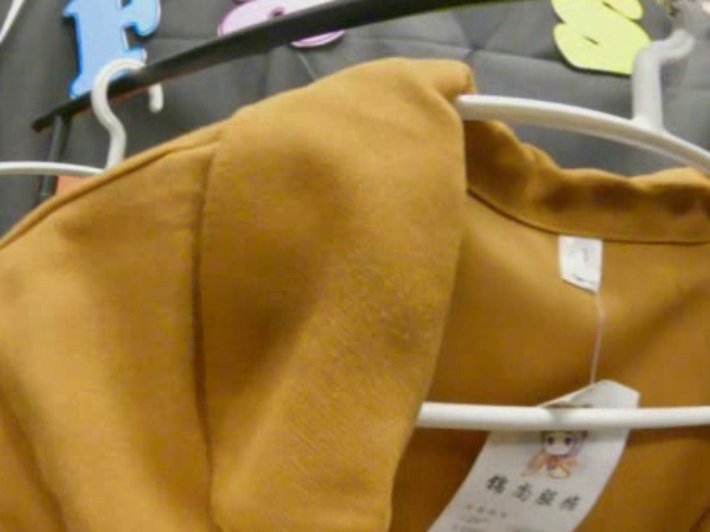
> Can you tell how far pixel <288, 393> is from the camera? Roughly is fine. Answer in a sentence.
It's 90 mm away.
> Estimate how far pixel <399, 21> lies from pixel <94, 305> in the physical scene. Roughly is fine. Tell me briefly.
About 785 mm apart.
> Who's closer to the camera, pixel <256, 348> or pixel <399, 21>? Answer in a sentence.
Pixel <256, 348> is closer.
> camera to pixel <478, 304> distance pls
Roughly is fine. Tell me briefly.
Depth: 127 mm.
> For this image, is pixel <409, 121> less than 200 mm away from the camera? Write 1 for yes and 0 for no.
1
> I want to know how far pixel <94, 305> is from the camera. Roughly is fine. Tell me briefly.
About 96 mm from the camera.
